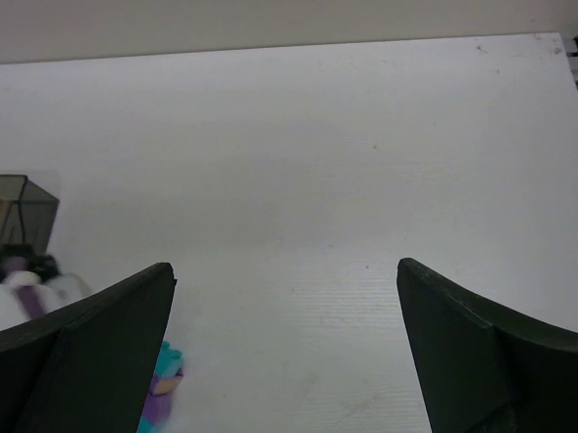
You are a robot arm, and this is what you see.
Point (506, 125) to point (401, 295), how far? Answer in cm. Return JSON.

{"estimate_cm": 43.3}

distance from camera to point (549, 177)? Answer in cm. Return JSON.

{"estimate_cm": 45.1}

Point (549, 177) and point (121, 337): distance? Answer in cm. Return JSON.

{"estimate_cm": 50.2}

